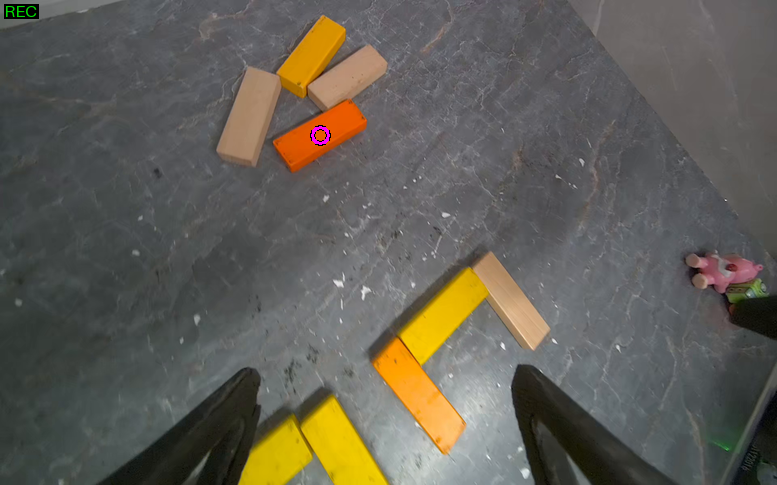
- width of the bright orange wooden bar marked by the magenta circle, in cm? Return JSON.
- {"result_cm": 3.4}
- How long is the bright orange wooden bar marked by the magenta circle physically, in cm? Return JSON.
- {"result_cm": 9.0}
